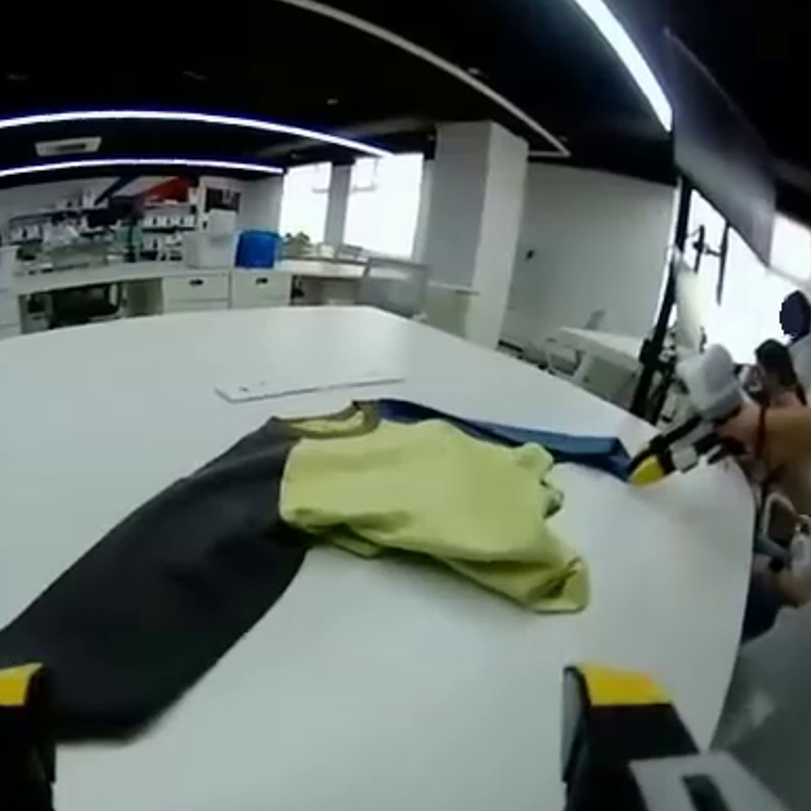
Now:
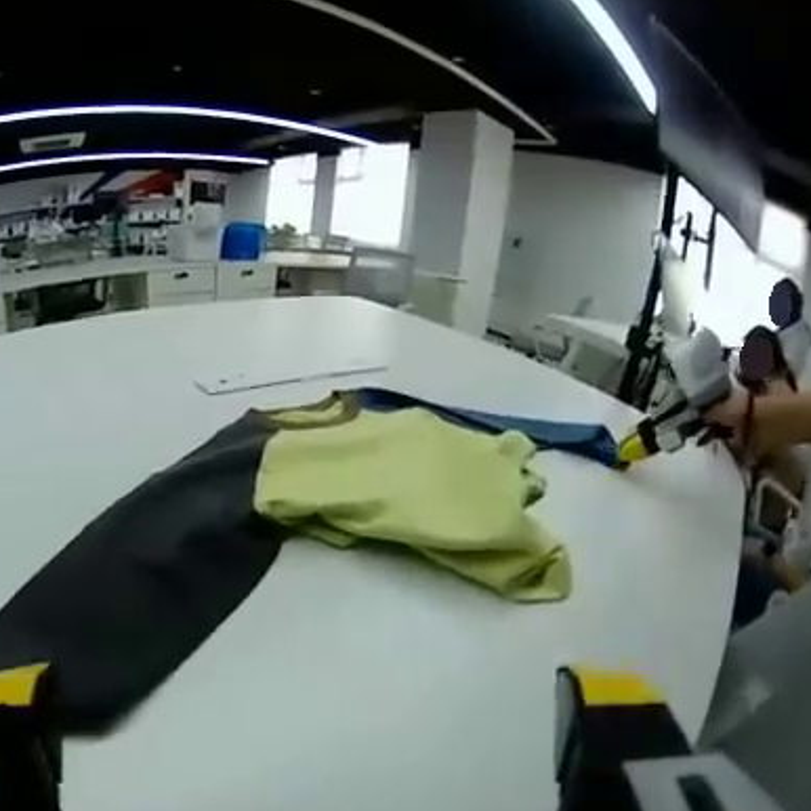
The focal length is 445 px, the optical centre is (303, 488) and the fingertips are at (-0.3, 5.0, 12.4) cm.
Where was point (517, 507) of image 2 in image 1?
[538, 519]
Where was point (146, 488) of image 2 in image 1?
[170, 493]
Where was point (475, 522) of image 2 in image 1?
[497, 533]
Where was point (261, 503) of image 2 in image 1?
[287, 511]
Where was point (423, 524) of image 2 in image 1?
[447, 535]
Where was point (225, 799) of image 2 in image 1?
[249, 805]
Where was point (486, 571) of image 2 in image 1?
[507, 582]
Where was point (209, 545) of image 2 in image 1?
[236, 553]
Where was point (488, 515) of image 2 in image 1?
[510, 527]
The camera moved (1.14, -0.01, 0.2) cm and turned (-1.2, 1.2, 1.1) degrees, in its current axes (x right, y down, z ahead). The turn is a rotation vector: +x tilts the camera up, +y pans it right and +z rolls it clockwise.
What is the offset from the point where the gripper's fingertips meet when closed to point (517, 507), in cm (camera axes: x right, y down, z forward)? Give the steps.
Match in image 1: (538, 519)
Lens distortion: too large to triangulate
Depth by eye ≈ 28.0 cm
Right of the camera ≈ 14.7 cm
Down from the camera ≈ 1.3 cm
From the fingertips = (right, down, depth) - fingertips = (14.7, 1.3, 28.0) - (-0.3, 5.0, 12.4) = (15.0, -3.7, 15.6) cm
If I closed now, would that point be between the fingertips? no
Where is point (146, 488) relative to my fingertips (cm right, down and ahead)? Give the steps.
Match in image 1: (170, 493)
Lens distortion: too large to triangulate
Depth by eye ≈ 33.9 cm
Right of the camera ≈ -12.5 cm
Down from the camera ≈ 0.0 cm
From the fingertips = (right, down, depth) - fingertips = (-12.5, 0.0, 33.9) - (-0.3, 5.0, 12.4) = (-12.2, -5.0, 21.5) cm
If I closed now, would that point be between the fingertips? no
